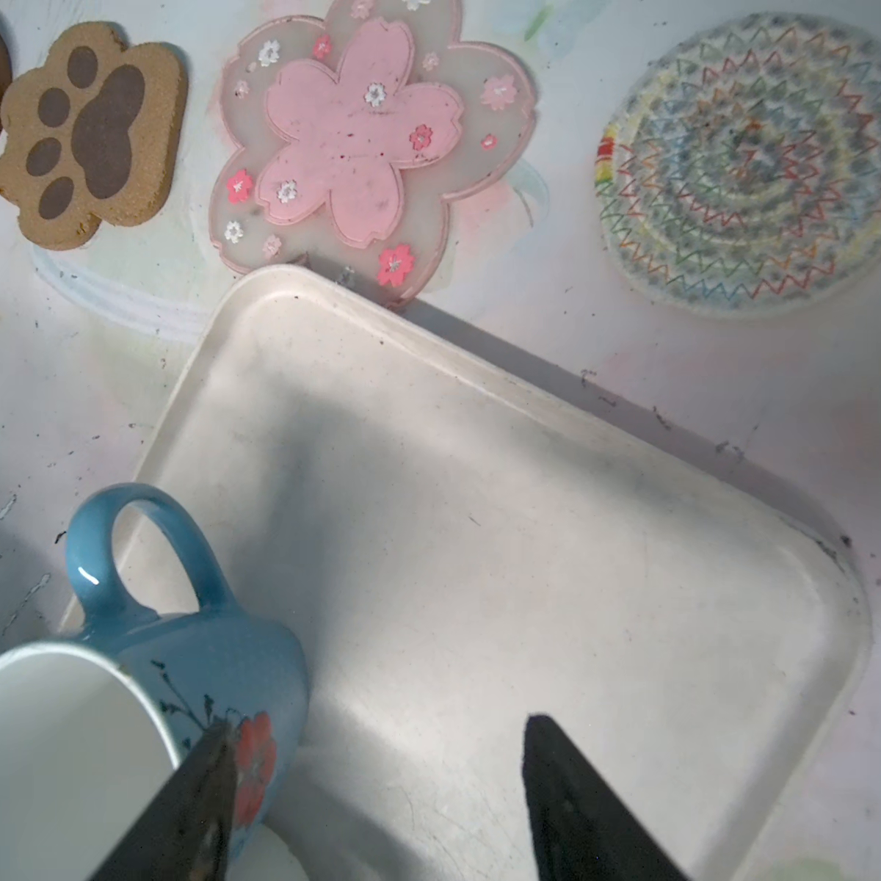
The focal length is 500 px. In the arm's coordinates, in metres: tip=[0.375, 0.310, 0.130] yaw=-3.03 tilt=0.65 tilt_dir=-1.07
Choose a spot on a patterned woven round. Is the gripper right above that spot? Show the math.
Patterned woven round: pixel (766, 142)
Going straight down, the gripper lands at: (445, 630)
Gap right in the picture ≈ 0.124 m
Gap up in the picture ≈ 0.170 m
Picture right, in the arm's axes = (cos(yaw), sin(yaw)) = (cos(-3.03), sin(-3.03)) = (-0.994, -0.111)
Picture up, in the arm's axes = (-sin(yaw), cos(yaw)) = (0.111, -0.994)
Move = gap right × picture right + gap up × picture up = 0.124 × (-0.994, -0.111) + 0.170 × (0.111, -0.994) = (-0.104, -0.183) m
Target = tip + move = (0.375, 0.310) + (-0.104, -0.183) = (0.271, 0.127) m
Length of the move = √((-0.104)² + (-0.183)²) = 0.210 m
Lined up (within 0.02 m)? 0.210 ≥ 0.02, so no
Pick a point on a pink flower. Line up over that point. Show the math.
Pink flower: pixel (344, 157)
Going straight down, the gripper lands at: (445, 630)
Gap right in the picture ≈ -0.041 m
Gap up in the picture ≈ 0.201 m
Picture right, in the arm's axes = (cos(yaw), sin(yaw)) = (cos(-3.03), sin(-3.03)) = (-0.994, -0.111)
Picture up, in the arm's axes = (-sin(yaw), cos(yaw)) = (0.111, -0.994)
Move = gap right × picture right + gap up × picture up = -0.041 × (-0.994, -0.111) + 0.201 × (0.111, -0.994) = (0.063, -0.195) m
Target = tip + move = (0.375, 0.310) + (0.063, -0.195) = (0.438, 0.115) m
Length of the move = √(0.063² + (-0.195)²) = 0.205 m
Lined up before moving (within 0.02 m)? 0.205 ≥ 0.02, so no
